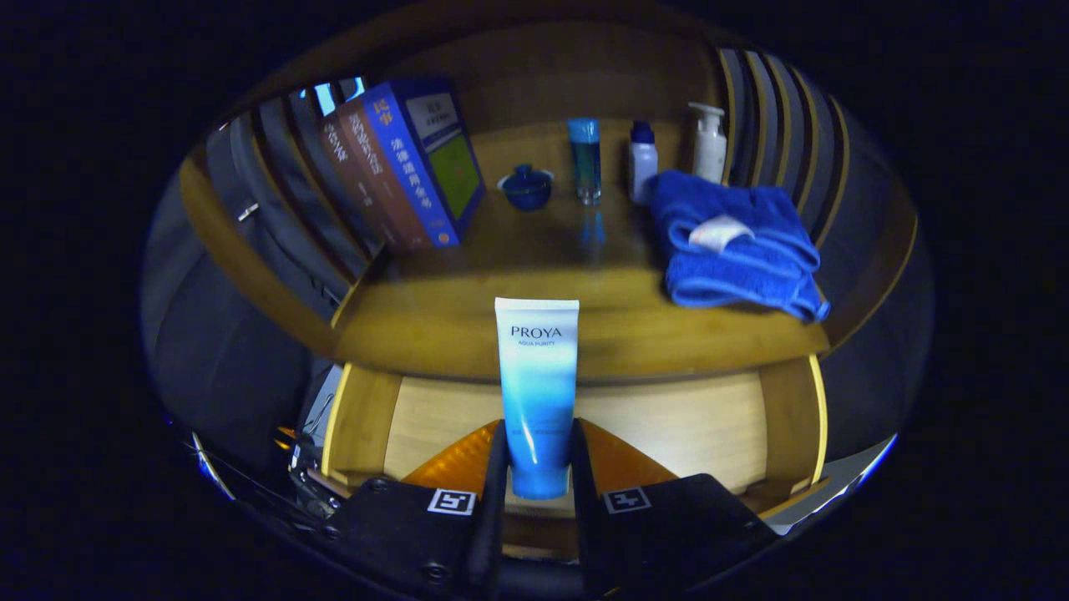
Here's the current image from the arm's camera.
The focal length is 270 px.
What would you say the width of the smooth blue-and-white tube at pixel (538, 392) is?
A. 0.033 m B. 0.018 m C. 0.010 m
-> A.
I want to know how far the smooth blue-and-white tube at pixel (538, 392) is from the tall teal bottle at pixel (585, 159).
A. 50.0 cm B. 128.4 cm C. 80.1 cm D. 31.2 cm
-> D.
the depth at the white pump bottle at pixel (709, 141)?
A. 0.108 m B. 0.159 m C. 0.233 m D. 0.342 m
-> C.
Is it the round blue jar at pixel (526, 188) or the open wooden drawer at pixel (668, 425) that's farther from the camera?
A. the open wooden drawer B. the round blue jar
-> B.
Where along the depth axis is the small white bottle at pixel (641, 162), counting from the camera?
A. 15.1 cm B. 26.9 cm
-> B.
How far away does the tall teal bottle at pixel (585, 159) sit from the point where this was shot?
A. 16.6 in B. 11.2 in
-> B.
